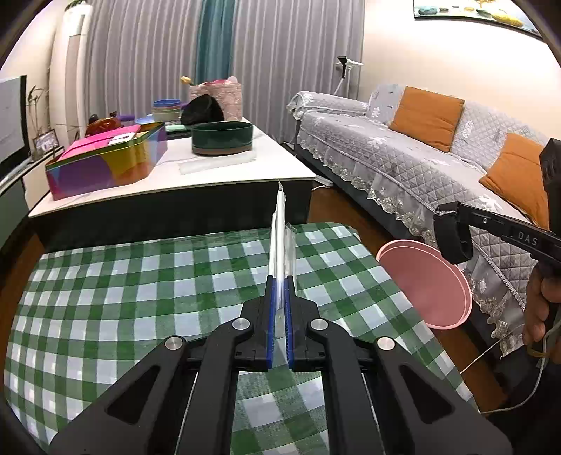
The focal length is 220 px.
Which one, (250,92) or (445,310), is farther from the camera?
(250,92)

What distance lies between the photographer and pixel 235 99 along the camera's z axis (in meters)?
0.737

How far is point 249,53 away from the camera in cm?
155.6

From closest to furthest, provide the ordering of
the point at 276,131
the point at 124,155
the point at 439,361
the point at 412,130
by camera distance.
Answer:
1. the point at 439,361
2. the point at 124,155
3. the point at 412,130
4. the point at 276,131

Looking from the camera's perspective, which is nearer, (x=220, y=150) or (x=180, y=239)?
(x=180, y=239)

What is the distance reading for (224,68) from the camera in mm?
1564

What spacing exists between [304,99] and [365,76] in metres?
1.038

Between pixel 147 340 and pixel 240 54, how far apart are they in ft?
7.405

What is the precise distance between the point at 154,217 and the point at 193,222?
68 millimetres

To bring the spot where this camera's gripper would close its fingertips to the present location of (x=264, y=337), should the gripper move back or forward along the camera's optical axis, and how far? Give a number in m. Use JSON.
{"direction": "back", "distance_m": 0.062}

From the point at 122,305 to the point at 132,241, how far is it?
13.6 cm

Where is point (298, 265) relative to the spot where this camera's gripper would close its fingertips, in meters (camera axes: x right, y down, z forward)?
(0.028, 0.022, 0.199)

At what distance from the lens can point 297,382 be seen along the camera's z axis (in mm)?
184

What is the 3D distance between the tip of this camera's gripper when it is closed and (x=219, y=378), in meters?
0.086

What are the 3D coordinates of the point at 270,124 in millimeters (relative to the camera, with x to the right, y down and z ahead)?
(-109, -1090, 2072)

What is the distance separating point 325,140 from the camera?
1281 millimetres

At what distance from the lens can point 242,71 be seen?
1656 mm

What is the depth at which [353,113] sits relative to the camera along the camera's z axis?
1.671 m

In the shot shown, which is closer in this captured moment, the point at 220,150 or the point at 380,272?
the point at 380,272

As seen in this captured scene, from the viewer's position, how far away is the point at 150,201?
29.6 centimetres

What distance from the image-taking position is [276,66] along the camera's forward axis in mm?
1706

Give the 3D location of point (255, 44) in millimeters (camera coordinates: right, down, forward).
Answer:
(-243, -1775, 1510)

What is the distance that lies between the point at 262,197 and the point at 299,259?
0.388ft

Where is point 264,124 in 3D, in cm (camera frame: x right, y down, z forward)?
(-16.3, -108.4, 205.8)

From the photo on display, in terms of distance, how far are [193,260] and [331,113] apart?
1.742m

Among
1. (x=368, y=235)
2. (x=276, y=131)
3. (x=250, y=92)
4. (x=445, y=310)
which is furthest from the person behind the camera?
(x=276, y=131)

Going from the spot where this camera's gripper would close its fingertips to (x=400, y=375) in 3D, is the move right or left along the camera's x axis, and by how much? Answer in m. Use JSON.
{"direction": "right", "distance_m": 0.035}
